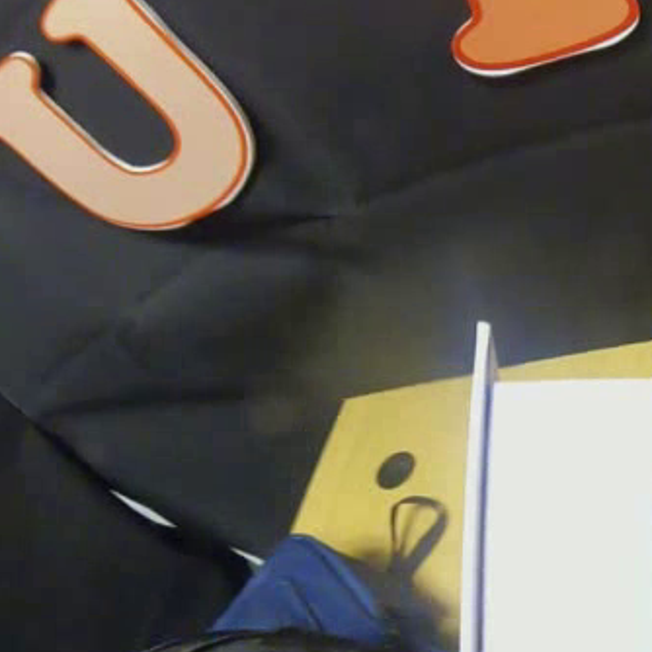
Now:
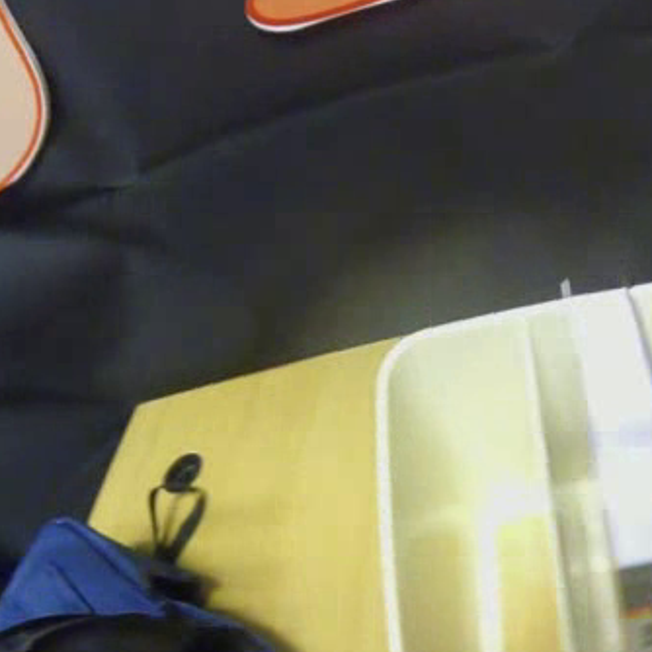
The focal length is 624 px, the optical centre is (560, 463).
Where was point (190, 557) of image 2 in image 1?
[424, 577]
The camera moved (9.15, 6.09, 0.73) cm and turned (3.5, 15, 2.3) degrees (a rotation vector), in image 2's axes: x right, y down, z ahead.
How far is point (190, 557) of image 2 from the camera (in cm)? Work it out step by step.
In image 1: (424, 577)
Lens distortion: too large to triangulate
Estimated depth ≈ 52.3 cm
